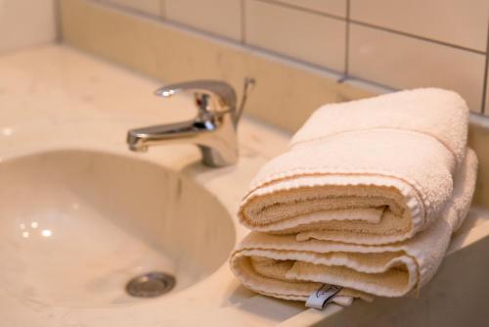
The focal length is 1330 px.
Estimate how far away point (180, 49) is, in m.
1.911
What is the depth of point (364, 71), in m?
1.641
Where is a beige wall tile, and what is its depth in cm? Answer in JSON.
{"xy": [415, 63], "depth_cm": 156.8}
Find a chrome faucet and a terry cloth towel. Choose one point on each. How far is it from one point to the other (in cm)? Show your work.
Chrome faucet: pixel (202, 125), depth ≈ 164.6 cm
Terry cloth towel: pixel (353, 259), depth ≈ 132.0 cm
Offset in the image plane ≈ 21.4 cm
Depth offset = 164.6 - 132.0 = 32.6 cm
Total distance = √(offset in the image plane² + depth offset²) = √(21.4² + 32.6²) = 39.0 cm
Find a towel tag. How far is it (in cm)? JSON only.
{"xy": [322, 296], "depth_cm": 133.4}
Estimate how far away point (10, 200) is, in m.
1.791
